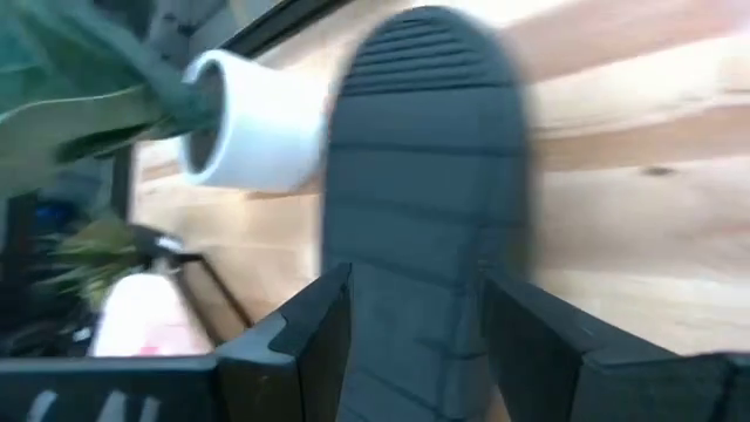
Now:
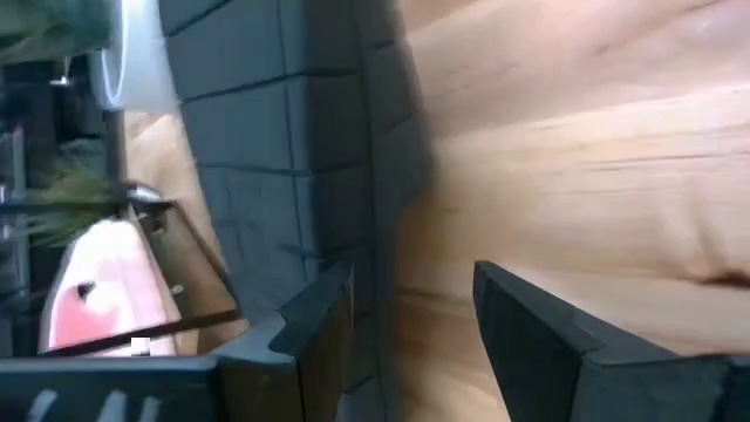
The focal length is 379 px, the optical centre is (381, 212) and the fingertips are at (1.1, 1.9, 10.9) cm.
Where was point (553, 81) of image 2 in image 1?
[647, 248]
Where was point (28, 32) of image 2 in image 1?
[145, 124]
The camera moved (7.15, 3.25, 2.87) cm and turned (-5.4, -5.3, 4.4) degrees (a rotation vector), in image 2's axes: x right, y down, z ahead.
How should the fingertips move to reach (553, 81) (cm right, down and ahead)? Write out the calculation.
Match in image 1: (647, 248)
Lens distortion: small
Corrected for the turn = (647, 248) rotated by (5.4, 5.3, -4.4) degrees = (703, 190)
Disparity in x = 703 − 553 = 150 px
Pixels from centre = 703 − 381 = 322 px
Depth = (focal length × move right − pixels from centre × move ahead) / disparity = (379 × 7.15 − 322 × 2.87) / 150 = (2709.85 − 924.14) / 150 = 1785.71 / 150 = 11.9 cm
Right of the camera = (x − centre x) × depth / focal length = (553 − 381) × 11.9 / 379 = 5.4 cm
Down from the camera = (y − centre y) × depth / focal length = (81 − 212) × 11.9 / 379 = -4.1 cm
From the fingertips = (right, down, depth) − fingertips = (5.4, -4.1, 11.9) − (1.1, 1.9, 10.9) = (4.3, -6.0, 1.0) cm
Between the fingers? no
